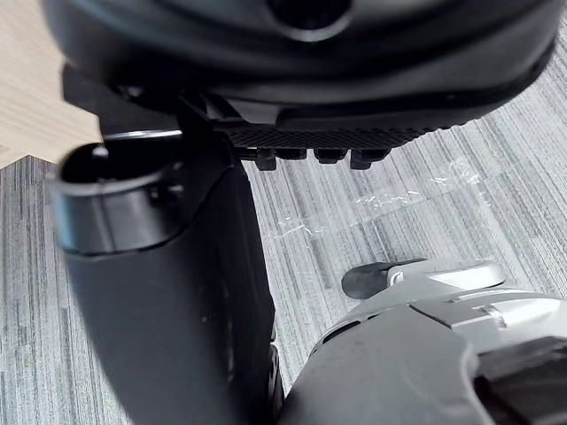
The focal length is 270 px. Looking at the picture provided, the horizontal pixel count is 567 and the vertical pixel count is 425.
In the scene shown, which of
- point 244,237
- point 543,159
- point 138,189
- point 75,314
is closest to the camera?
point 138,189

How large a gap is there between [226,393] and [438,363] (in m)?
0.072

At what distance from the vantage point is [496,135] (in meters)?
0.558

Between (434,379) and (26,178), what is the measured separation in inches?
51.13

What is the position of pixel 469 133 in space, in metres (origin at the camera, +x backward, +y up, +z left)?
(-0.573, 0.180, -0.388)

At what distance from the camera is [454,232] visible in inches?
21.57

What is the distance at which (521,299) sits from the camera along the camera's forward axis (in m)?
0.183

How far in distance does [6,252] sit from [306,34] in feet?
4.246

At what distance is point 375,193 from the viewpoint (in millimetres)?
603

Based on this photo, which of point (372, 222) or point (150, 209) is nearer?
point (150, 209)

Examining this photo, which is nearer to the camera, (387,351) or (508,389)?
(508,389)

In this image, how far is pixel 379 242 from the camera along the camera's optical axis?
58.2 centimetres

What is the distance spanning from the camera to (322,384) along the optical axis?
0.335ft

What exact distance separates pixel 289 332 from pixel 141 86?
24.56 inches

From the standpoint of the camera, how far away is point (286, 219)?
0.650 meters

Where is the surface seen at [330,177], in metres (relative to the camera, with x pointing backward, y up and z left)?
(-0.639, 0.094, -0.099)

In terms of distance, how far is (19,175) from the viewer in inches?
37.00

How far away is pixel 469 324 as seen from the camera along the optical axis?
0.151 metres

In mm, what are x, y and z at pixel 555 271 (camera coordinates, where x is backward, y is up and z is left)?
(-492, -102, -499)

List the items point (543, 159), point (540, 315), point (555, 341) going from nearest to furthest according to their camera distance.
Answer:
point (555, 341) → point (540, 315) → point (543, 159)

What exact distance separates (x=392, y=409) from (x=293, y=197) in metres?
0.584

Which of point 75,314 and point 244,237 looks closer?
point 244,237

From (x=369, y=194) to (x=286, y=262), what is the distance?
249mm
